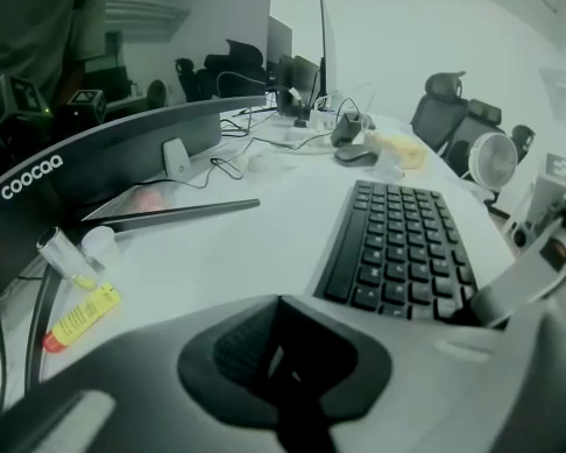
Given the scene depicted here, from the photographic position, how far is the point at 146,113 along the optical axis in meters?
0.10

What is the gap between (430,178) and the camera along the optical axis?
1.018 ft

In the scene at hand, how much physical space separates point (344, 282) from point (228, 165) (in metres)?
0.25

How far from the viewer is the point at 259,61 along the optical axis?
193 millimetres

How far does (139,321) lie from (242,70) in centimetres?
29.1

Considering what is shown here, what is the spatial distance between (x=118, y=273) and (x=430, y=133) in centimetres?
134.1

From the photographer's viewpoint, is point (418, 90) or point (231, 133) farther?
point (418, 90)

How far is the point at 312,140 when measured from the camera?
386 millimetres

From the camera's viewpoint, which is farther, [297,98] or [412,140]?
[297,98]

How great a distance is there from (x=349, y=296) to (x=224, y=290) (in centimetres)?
10.0

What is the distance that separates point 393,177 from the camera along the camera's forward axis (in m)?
0.27

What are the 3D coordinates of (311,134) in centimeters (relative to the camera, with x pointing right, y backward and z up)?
(7.1, -38.8, 22.1)

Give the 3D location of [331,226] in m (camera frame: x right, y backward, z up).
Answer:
(0.053, -0.190, 0.000)

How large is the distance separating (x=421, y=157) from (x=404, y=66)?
4.512 feet

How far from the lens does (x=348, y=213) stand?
0.19 meters

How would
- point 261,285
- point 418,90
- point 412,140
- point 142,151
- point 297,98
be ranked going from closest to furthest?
point 261,285 < point 142,151 < point 412,140 < point 297,98 < point 418,90

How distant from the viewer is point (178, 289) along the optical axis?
0.407 feet

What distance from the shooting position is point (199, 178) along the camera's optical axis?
0.799 ft

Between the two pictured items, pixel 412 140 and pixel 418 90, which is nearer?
pixel 412 140

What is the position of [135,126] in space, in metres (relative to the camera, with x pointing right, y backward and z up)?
(-0.112, -0.095, 0.074)

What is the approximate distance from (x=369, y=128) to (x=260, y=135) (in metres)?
0.49

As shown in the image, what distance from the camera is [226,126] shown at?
49.4cm

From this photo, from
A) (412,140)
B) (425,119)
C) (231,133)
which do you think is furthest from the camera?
(425,119)
